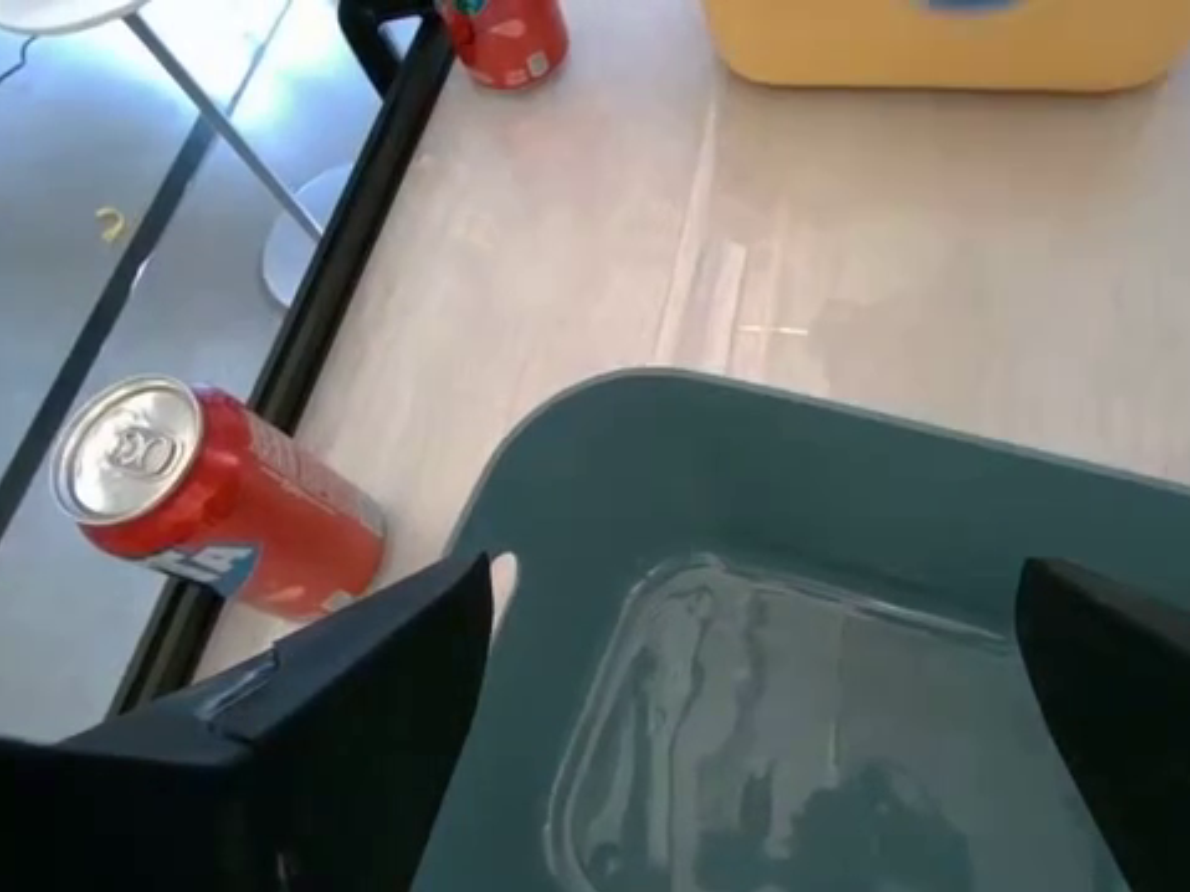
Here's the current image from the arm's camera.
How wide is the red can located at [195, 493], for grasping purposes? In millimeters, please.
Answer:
approx. 61 millimeters
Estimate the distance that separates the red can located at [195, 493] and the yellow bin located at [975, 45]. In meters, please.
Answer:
approx. 0.391 meters
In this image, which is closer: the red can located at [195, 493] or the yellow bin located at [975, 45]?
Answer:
the red can
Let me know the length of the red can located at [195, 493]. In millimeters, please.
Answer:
approx. 129 millimeters
